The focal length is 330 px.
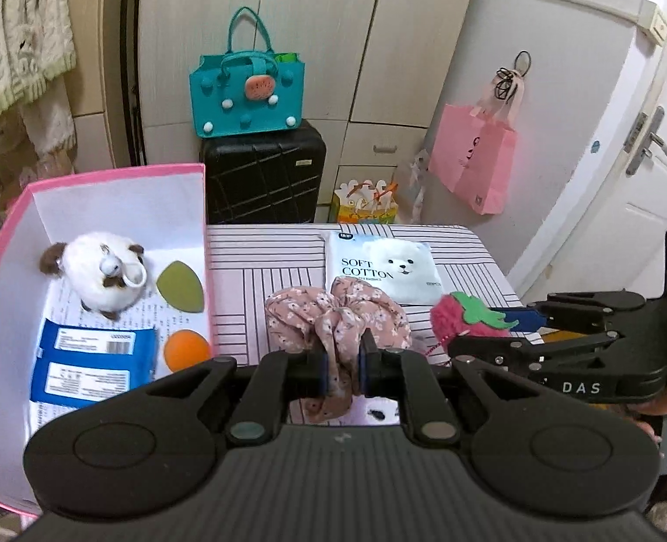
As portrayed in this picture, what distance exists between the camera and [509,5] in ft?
2.157

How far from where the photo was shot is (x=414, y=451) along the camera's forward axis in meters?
0.055

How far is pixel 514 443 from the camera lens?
0.052 m

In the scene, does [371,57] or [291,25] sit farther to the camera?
[371,57]

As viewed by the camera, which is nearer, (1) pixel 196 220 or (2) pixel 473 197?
(1) pixel 196 220

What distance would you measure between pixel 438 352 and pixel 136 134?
108.0 centimetres

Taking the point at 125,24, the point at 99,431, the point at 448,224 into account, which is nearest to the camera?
the point at 99,431

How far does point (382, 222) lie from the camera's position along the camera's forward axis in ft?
4.295

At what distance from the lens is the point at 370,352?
109 millimetres

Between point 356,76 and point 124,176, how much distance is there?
36.42 inches

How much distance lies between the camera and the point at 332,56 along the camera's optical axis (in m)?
0.871

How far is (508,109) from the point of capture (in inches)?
29.74

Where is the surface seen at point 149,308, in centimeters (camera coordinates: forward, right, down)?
(28.7, -18.3, 3.9)

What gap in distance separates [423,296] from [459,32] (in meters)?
1.086

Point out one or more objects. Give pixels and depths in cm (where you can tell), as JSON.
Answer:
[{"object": "limp scrunchie", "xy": [337, 316], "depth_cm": 14.2}, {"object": "white door", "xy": [642, 200]}, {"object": "small yellow gift bag", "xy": [365, 205], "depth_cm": 124.8}, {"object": "pink paper bag", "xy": [472, 159], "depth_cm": 87.7}]

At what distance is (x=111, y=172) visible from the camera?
0.249 m

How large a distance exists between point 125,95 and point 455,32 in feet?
3.523

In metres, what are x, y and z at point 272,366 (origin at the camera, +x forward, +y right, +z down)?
(0.092, -0.018, 0.028)
